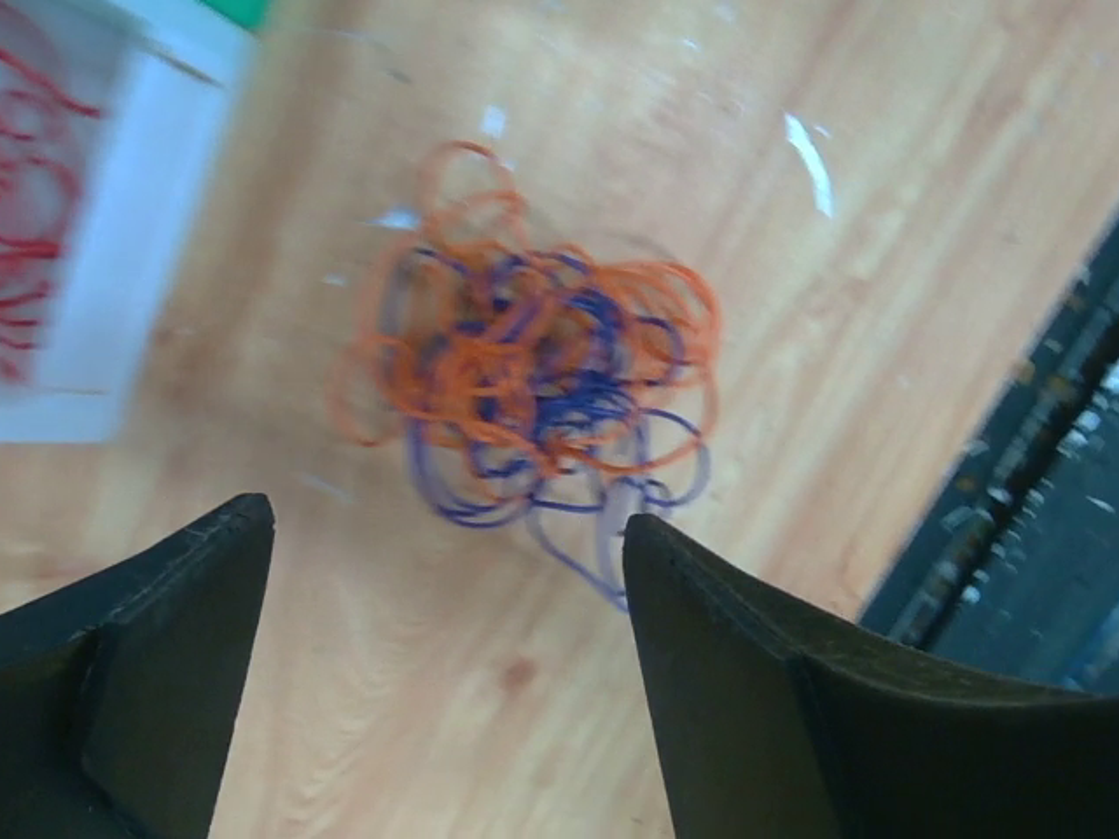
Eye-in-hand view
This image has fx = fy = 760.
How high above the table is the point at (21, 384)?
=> 5 centimetres
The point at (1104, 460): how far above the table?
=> 0 centimetres
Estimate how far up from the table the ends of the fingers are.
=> 11 centimetres
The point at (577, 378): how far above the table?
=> 4 centimetres
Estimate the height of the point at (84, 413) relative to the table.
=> 4 centimetres
